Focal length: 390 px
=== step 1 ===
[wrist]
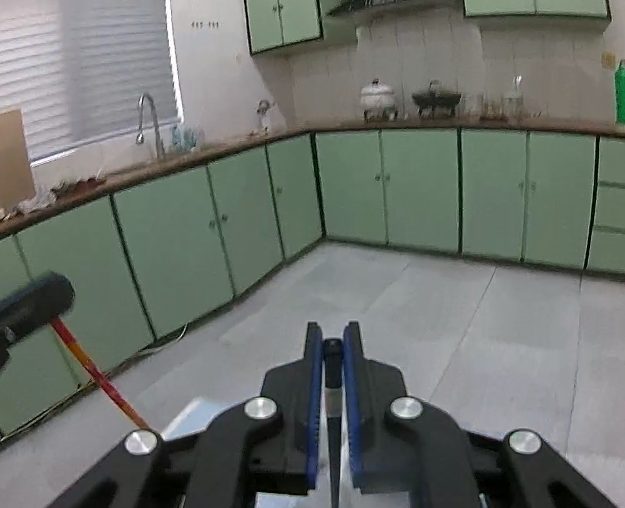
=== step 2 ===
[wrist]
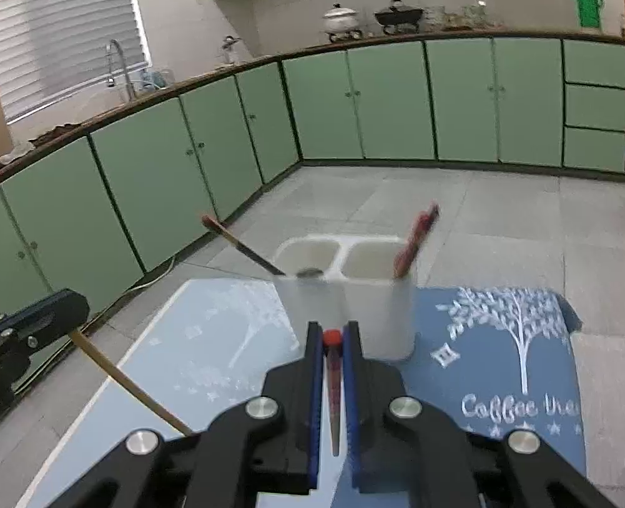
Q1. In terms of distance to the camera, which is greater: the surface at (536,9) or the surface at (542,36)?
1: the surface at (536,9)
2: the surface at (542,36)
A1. 1

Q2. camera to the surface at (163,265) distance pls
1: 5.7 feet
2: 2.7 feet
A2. 1

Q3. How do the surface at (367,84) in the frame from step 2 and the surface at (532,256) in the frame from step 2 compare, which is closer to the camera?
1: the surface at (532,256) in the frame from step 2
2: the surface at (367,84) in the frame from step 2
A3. 1

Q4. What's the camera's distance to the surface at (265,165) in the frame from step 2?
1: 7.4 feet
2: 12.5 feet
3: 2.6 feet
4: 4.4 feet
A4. 1

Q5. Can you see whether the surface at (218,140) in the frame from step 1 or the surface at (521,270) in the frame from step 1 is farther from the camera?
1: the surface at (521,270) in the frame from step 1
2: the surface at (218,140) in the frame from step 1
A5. 2

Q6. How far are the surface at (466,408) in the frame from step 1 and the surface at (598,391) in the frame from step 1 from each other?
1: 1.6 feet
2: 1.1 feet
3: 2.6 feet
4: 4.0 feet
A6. 1

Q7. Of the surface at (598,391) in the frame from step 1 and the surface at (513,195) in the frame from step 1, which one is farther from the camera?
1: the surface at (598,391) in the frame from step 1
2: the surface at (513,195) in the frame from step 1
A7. 2

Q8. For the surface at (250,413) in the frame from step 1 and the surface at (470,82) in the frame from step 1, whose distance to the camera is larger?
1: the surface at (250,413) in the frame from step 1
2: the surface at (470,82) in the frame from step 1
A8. 2

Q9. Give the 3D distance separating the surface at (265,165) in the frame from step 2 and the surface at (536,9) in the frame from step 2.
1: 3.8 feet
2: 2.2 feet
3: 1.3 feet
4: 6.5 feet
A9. 4

